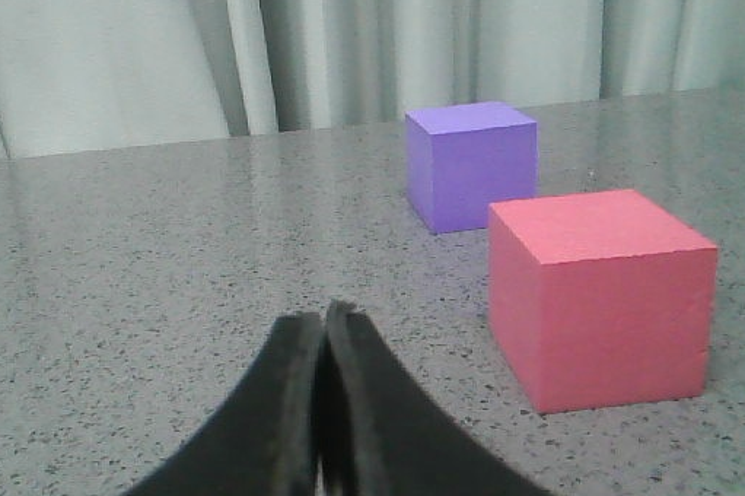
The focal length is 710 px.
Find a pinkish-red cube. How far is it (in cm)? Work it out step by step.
Location: (602, 279)
Edge pixels: (490, 309), (712, 289)
Span in the image = √((712 - 490)² + (309 - 289)²) = 223 px
Physical span ≈ 8.2 cm
Depth = focal length × physical span / span in the image = 710 × 8.2 / 223 = 26.1 cm
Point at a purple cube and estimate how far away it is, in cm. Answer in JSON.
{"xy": [473, 150], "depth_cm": 39.4}
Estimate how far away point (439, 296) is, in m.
0.340
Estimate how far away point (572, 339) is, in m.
0.245
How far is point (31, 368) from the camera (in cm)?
31.1
